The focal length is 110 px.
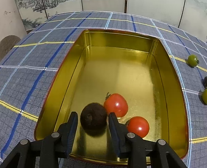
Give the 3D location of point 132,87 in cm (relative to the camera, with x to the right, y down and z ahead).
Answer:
(5.1, 0.6, 18.3)

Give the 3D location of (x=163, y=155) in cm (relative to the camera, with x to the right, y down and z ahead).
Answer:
(4.3, 4.8, 5.2)

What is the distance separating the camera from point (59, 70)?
0.455 feet

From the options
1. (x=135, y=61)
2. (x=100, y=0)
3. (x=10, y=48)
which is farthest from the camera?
(x=10, y=48)

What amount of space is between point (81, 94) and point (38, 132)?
0.095 meters

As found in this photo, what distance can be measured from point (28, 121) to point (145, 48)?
0.967 ft

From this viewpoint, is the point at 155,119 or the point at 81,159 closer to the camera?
the point at 81,159

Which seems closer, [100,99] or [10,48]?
[100,99]

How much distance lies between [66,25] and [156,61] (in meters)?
0.356

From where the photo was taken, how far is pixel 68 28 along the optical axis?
341 millimetres

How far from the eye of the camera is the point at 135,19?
0.415 m

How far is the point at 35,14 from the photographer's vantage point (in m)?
0.965

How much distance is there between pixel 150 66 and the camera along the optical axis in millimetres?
218

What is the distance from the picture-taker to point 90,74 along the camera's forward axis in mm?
198

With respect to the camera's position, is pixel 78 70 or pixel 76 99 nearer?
pixel 76 99

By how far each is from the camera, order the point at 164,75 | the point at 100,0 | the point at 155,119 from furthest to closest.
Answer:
the point at 100,0
the point at 164,75
the point at 155,119

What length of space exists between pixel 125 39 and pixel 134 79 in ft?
0.331

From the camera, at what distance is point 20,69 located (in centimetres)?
21.3

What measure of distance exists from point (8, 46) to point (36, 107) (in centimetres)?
148.3

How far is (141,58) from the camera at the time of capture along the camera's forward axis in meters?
0.232

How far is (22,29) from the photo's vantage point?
1.121m

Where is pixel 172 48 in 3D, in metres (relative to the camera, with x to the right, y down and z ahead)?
(0.228, -0.117, 0.280)

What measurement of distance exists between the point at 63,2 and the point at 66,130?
1.294 meters
